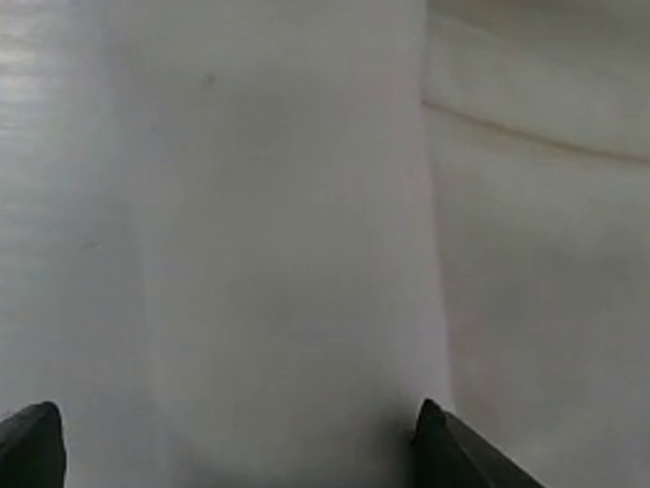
[request] Work out how far the tight roll at [286, 348] is from the camera's viewpoint. Give it in centimetres. No need to be exact. Number only.
[reply] 17
[request] How far back from the lens is the spot at [43, 119]? Give it in centimetres. No need to be exact. Number only.
[reply] 19
[request] Need depth of the spot at [242, 55] from the camera. Give it in centimetres. No need to be exact. Number only.
[reply] 17
[request] Need depth of the spot at [84, 314] from the camera. Give it in centimetres. No need to be exact. Number only.
[reply] 19
[request] How far is the spot at [501, 385] from where the picture was taken? Give it in centimetres. No need to be exact. Number only.
[reply] 19
